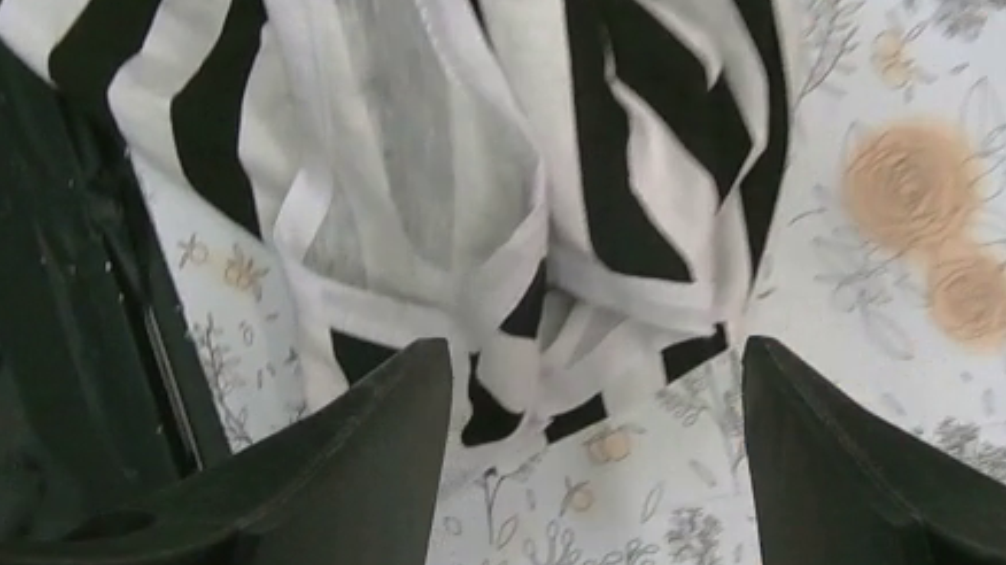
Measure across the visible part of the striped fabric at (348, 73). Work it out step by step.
Physical span ~ 21.8 cm
Edges: (37, 73), (793, 73)
Apparent span = 793 - 37 = 756 px
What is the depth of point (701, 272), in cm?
22.6
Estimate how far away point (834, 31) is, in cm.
29.9
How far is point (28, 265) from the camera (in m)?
0.29
